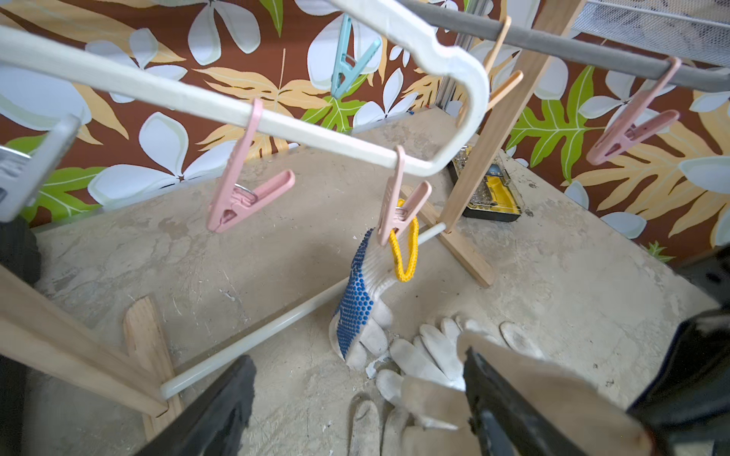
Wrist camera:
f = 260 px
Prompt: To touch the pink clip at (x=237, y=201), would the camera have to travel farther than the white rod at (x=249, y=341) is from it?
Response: No

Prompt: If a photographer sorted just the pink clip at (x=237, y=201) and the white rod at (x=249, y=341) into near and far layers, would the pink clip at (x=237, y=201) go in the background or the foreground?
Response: The foreground

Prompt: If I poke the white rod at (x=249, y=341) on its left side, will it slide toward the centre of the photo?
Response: Yes

